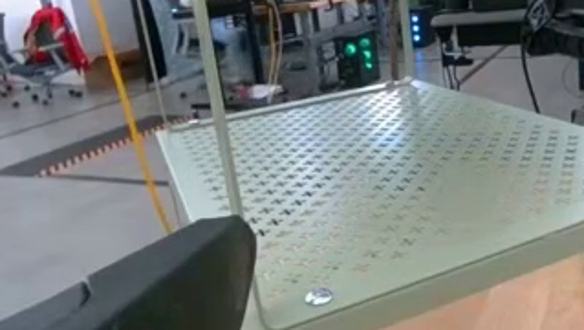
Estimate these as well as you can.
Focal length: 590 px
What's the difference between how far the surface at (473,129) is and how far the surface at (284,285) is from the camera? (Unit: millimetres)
130 millimeters

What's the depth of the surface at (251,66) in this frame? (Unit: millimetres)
3745 millimeters

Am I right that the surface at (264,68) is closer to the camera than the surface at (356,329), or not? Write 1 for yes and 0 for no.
0

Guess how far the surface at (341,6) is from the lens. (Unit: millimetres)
3651 millimeters

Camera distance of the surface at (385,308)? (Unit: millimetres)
213 millimeters

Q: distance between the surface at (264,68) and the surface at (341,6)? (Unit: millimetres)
623 millimeters

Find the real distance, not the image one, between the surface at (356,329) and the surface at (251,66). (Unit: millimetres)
3604 millimeters

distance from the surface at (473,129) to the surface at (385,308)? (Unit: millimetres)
189 millimeters

